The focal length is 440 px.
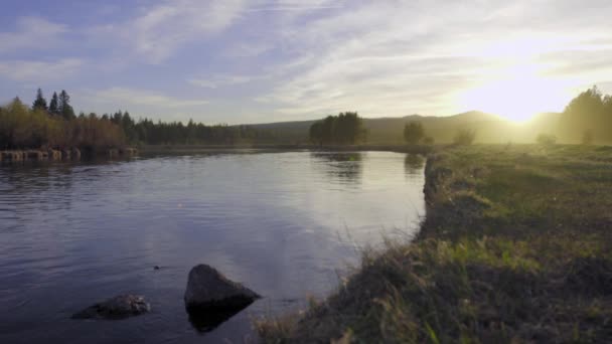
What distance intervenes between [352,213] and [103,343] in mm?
15945

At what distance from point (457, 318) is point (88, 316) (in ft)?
27.2

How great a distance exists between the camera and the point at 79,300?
1102 centimetres

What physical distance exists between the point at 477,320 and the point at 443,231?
5.42 metres

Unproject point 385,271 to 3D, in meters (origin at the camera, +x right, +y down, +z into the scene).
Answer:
(1.32, 1.66, 7.29)

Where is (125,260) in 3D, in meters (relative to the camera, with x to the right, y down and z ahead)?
(-6.03, 2.94, 14.56)

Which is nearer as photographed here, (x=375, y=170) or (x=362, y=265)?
(x=362, y=265)

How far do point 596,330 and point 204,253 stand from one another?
12.4 meters

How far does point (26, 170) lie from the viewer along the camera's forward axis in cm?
5172

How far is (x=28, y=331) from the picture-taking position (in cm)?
930

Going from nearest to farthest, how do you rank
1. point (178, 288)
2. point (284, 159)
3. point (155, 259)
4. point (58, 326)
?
point (58, 326), point (178, 288), point (155, 259), point (284, 159)

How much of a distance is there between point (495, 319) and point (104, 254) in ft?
44.0

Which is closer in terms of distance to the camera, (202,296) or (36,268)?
(202,296)

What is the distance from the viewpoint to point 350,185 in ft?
120

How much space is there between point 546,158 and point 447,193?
71.8 ft

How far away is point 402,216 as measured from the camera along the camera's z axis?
22234 millimetres

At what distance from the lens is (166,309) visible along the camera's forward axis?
10508mm

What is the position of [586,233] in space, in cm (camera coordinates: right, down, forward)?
(625, 138, 973)

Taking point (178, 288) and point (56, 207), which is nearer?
point (178, 288)

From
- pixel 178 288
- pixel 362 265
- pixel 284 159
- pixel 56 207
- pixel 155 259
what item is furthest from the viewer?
pixel 284 159

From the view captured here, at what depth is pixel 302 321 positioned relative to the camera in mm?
7090

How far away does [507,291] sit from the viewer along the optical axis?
6.26 meters

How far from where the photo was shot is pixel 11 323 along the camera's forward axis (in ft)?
31.6
